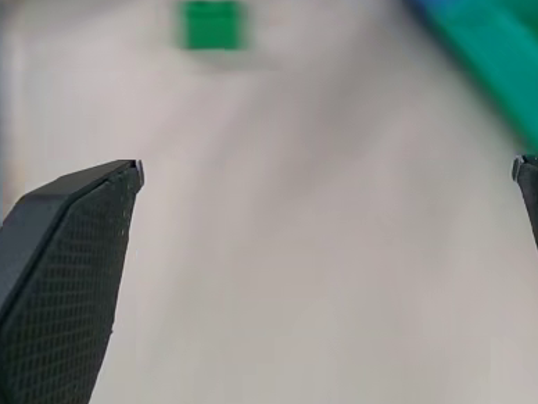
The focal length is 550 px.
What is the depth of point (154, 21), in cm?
29.4
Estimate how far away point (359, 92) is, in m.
0.270
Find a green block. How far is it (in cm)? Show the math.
Position in the image: (212, 22)
Endpoints: (183, 24), (243, 24)
Apparent size = 243 - 183 = 60 px
Real size ≈ 3.0 cm
Distance = focal length × real size / apparent size = 550 × 3.0 / 60 = 27.5 cm
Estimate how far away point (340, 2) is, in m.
0.319
